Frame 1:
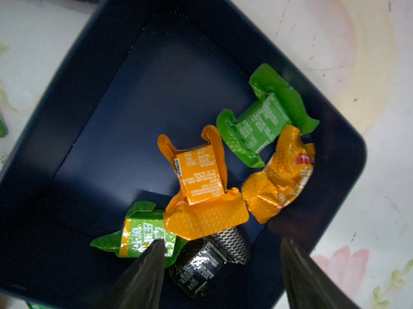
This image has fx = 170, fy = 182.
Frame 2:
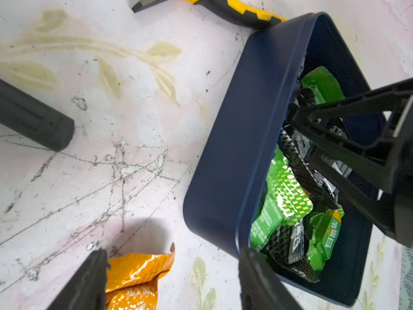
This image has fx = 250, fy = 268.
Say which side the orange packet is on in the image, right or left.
Left.
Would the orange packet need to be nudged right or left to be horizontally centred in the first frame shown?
Left.
